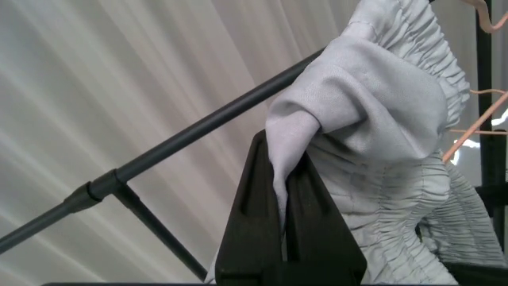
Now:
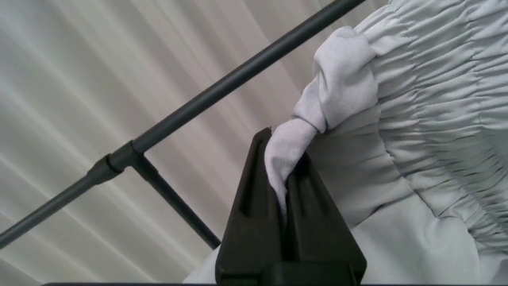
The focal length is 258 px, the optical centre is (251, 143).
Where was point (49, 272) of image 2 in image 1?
out of view
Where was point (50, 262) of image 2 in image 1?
out of view
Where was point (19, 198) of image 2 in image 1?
out of view
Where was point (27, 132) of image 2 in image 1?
out of view
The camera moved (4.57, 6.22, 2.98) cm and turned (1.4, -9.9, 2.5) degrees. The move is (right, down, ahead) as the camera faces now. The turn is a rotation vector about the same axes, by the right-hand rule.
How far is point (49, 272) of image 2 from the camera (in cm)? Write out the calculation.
Same point in image 1: out of view, so can't triangulate
Depth ≈ 112.9 cm
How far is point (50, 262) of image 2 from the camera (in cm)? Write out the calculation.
Same point in image 1: out of view, so can't triangulate
Depth ≈ 111.6 cm
